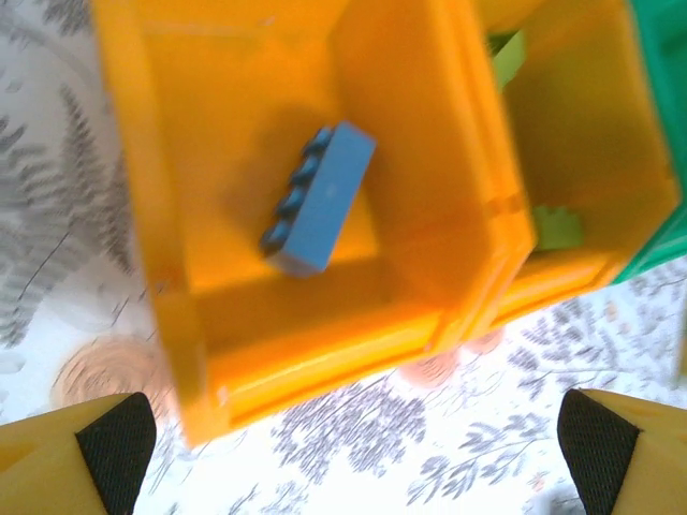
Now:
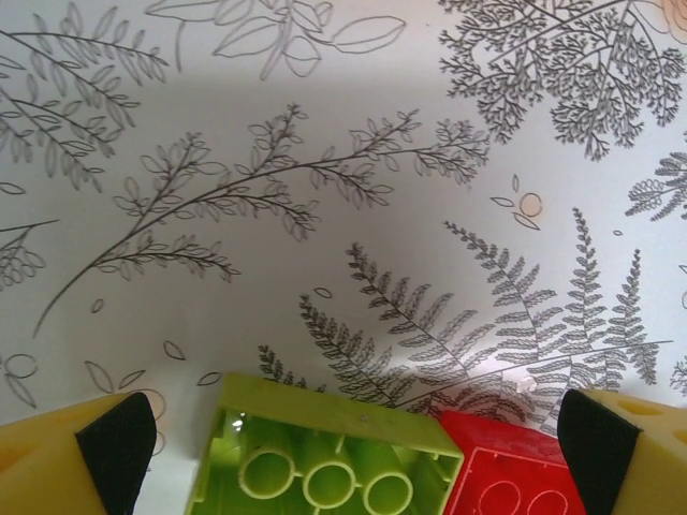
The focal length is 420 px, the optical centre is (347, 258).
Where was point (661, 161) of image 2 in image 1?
[422, 465]
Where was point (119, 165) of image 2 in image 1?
out of view
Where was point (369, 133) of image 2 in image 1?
[227, 507]
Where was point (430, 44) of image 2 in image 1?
[264, 439]
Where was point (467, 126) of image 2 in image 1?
[293, 482]
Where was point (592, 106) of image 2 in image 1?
[372, 446]
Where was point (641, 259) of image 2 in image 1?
out of view
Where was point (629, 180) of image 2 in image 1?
[404, 484]
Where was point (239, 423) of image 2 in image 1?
out of view
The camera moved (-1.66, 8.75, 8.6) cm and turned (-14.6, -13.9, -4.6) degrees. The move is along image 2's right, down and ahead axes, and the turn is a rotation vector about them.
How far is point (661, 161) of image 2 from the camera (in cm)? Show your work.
Match in image 1: (422, 465)
Lens distortion: small
With the camera's turn undone = (422, 465) rotated by (14.6, 13.9, 4.6) degrees = (509, 363)
Parallax in y = 363 − 161 = 202 px
Pixels from centre = 363 − 258 = 105 px
Depth = (focal length × move down − pixels from centre × move ahead) / parallax = (420 × 8.75 − 105 × 8.6) / 202 = (3675 − 903) / 202 = 2772 / 202 = 13.7 cm
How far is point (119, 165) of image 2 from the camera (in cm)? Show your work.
Match in image 1: out of view, so can't triangulate
Estimated depth ≈ 10.3 cm
